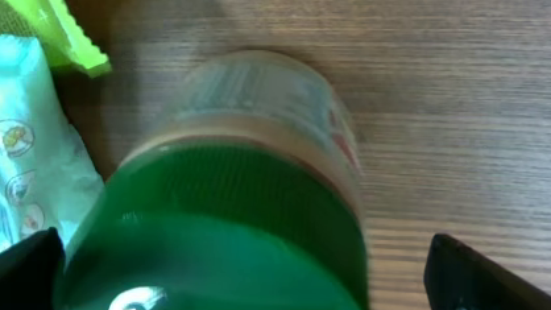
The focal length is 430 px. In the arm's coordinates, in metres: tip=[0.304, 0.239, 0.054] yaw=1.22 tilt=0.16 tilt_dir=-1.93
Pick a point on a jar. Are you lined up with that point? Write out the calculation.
Jar: at (216, 249)
Where the gripper would land: (243, 253)
Gap right in the picture ≈ -0.002 m
Gap up in the picture ≈ 0.016 m
Picture right, in the arm's axes = (cos(yaw), sin(yaw)) = (cos(1.22), sin(1.22)) = (0.344, 0.939)
Picture up, in the arm's axes = (-sin(yaw), cos(yaw)) = (-0.939, 0.344)
Move = gap right * picture right + gap up * picture up = -0.002 * (0.344, 0.939) + 0.016 * (-0.939, 0.344) = (-0.016, 0.004) m
New position = tip + move = (0.304, 0.239) + (-0.016, 0.004) = (0.288, 0.243) m
Distance to move = sqrt((-0.016)^2 + 0.004^2) = 0.016 m
Lined up (within 0.02 m)? 0.016 < 0.02, so yes
